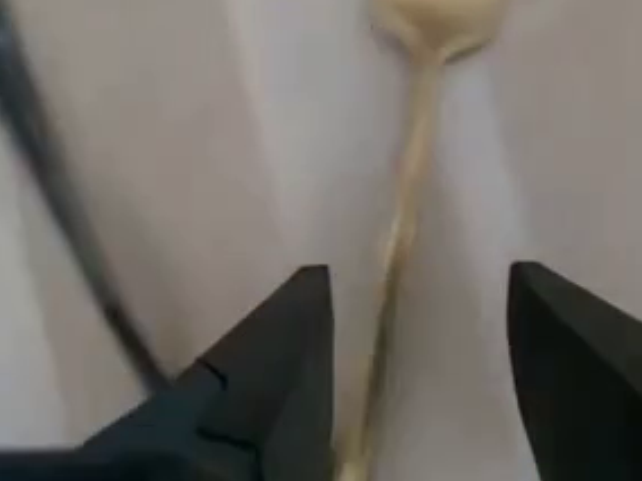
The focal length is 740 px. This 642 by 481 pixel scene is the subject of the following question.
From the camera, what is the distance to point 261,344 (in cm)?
7.9

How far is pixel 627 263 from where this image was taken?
130mm

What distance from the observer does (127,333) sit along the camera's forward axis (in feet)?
0.441

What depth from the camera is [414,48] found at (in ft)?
0.432

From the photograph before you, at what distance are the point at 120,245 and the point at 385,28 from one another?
0.063m

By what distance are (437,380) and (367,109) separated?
5.0 cm

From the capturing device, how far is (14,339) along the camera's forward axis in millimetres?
136

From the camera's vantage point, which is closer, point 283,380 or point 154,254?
point 283,380

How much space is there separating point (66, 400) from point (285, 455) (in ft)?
0.243

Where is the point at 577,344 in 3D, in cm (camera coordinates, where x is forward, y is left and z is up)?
(8.0, -2.8, -1.1)

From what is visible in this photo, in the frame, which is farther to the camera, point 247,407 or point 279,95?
point 279,95

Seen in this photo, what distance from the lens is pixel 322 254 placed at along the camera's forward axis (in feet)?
0.435

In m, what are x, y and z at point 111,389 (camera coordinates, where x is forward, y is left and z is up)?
(0.134, 0.037, -0.026)

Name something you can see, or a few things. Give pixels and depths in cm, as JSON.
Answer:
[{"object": "glossy black spoon", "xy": [12, 116], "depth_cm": 13.6}, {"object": "thin gold fork", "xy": [410, 163], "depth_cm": 13.2}]

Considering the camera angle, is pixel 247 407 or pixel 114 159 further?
pixel 114 159

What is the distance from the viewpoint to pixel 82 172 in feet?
0.444

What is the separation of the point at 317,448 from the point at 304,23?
2.96 inches

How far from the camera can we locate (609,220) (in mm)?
130
